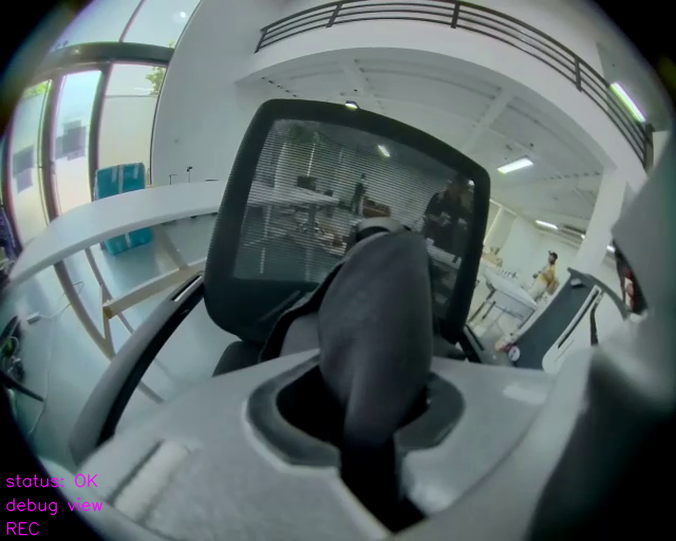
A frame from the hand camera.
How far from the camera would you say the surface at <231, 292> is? 234 millimeters.
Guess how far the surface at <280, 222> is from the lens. 243 millimeters.
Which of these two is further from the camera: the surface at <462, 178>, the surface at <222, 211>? The surface at <462, 178>.
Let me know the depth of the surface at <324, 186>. 242 millimeters.
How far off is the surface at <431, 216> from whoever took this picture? 258 millimeters.
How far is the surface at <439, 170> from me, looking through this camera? 247 millimeters.
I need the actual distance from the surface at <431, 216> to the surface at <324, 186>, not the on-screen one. 192 millimeters.
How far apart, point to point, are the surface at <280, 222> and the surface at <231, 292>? 143 millimeters.
